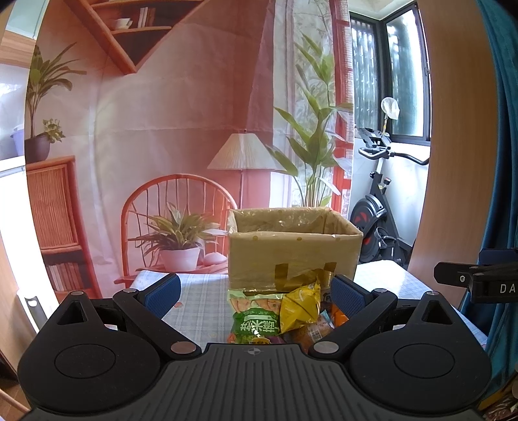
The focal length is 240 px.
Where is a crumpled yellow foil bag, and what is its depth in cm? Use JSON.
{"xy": [299, 306], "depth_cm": 42.2}
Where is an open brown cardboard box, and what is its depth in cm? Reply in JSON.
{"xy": [292, 256], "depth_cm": 49.6}
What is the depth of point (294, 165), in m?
0.850
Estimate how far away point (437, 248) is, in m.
0.623
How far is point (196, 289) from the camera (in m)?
0.658
